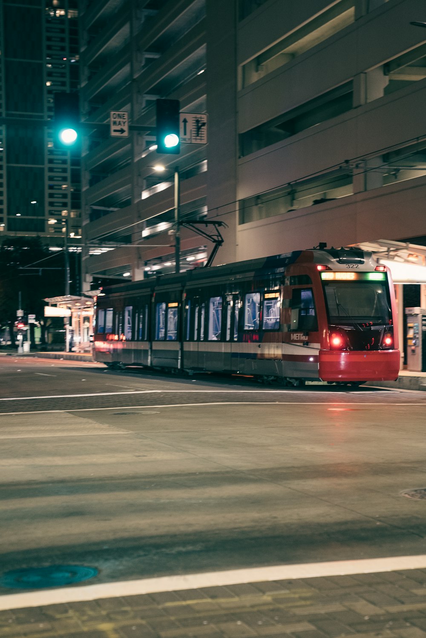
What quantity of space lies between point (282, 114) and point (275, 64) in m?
3.69

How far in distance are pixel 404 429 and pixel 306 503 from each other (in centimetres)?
605

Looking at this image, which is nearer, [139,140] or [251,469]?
[251,469]

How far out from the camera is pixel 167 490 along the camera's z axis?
26.8 ft

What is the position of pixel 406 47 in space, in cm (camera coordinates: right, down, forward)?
(686, -963, 3030)

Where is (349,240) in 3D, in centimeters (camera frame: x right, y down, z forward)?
(538, -308, 3353)

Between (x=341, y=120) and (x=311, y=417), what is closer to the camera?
(x=311, y=417)

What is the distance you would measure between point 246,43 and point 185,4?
15.1 metres

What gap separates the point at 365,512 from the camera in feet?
23.2

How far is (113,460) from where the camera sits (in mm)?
10133

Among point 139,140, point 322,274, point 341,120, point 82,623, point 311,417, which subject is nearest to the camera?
point 82,623

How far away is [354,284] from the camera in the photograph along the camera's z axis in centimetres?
2166

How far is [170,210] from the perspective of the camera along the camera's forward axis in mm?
61594

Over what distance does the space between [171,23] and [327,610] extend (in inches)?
2320

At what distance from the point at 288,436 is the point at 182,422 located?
2.49 meters

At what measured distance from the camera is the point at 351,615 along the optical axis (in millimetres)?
4426

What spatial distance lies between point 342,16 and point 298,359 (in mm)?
19746

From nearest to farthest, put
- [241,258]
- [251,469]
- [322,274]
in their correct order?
[251,469], [322,274], [241,258]

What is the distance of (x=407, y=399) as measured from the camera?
20.0 m

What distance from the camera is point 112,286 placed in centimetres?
3612

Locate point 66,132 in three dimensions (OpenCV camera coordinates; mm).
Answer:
(-2623, -3344, 15297)

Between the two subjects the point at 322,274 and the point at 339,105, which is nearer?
the point at 322,274

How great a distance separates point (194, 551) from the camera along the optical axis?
5797mm
